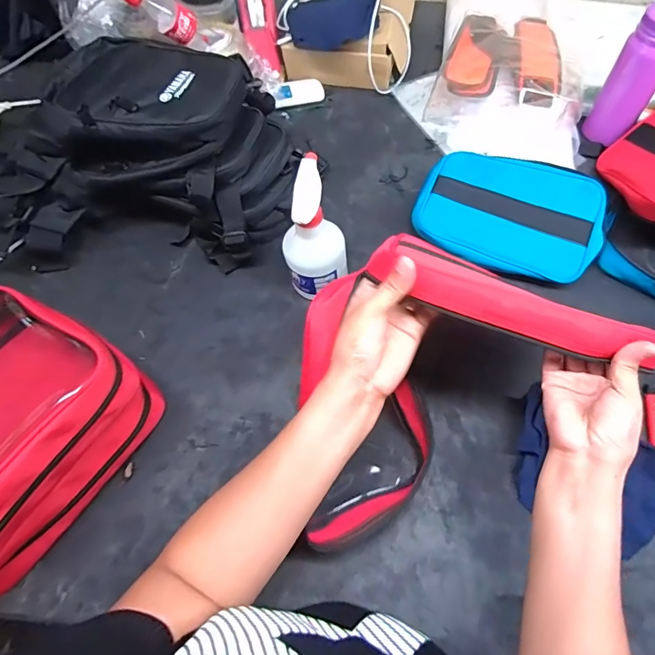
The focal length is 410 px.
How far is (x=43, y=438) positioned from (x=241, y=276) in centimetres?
29.7

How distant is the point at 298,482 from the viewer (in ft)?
1.097

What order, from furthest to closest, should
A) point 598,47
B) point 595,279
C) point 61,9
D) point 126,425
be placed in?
1. point 61,9
2. point 598,47
3. point 595,279
4. point 126,425

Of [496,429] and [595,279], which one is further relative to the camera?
[595,279]

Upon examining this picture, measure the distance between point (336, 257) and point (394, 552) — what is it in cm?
33.2

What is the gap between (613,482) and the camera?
0.285m

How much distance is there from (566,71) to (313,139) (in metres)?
0.475

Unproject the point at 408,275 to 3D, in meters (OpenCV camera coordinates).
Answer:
(0.065, -0.042, 0.313)

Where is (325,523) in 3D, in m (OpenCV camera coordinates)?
(0.004, 0.183, 0.423)

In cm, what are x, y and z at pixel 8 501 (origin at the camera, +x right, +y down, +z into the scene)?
(-25.4, 13.7, 39.6)

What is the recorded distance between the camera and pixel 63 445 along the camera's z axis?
41.7 centimetres

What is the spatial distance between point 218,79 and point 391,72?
40.9cm

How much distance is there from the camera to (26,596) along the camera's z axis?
47.3cm

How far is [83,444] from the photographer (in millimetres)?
441

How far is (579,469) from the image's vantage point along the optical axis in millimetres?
294

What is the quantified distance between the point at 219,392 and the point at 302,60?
63.6 cm

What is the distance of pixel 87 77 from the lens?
0.563 m

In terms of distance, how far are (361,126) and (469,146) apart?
20.9 centimetres

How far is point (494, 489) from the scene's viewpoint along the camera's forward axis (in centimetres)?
45.9

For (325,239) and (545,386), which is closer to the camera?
(545,386)

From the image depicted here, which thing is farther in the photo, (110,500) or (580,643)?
(110,500)

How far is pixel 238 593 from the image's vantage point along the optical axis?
33.4cm

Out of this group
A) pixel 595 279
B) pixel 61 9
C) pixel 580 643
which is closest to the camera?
pixel 580 643
